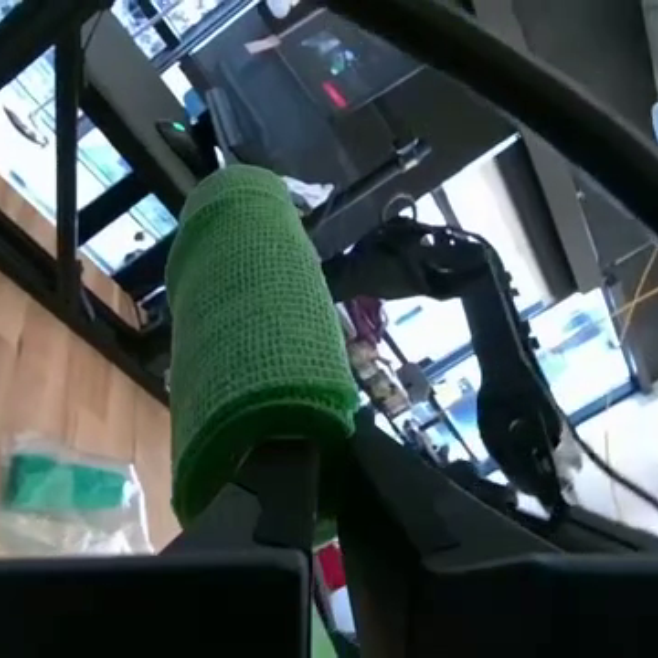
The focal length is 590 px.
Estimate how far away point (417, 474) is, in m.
0.077
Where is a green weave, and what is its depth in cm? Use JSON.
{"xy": [264, 384], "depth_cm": 9.3}
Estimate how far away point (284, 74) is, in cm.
133.8
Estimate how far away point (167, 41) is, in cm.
318.8
